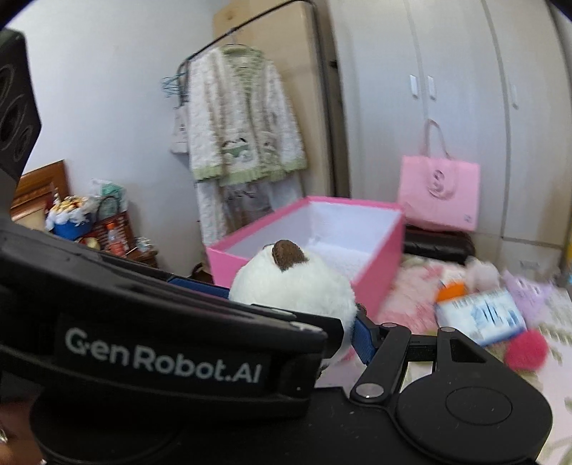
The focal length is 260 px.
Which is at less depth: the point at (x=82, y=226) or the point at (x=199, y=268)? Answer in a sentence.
The point at (x=82, y=226) is closer to the camera.

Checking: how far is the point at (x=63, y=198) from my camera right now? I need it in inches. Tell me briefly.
Around 37.5 inches.

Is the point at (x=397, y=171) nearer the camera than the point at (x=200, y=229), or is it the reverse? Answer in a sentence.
Pretty sure it's the point at (x=397, y=171).

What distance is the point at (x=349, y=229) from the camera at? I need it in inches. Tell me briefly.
20.6 inches or so.

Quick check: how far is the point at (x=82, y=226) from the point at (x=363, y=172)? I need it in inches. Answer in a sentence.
That's roughly 50.9 inches.

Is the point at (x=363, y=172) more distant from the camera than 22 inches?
Yes.

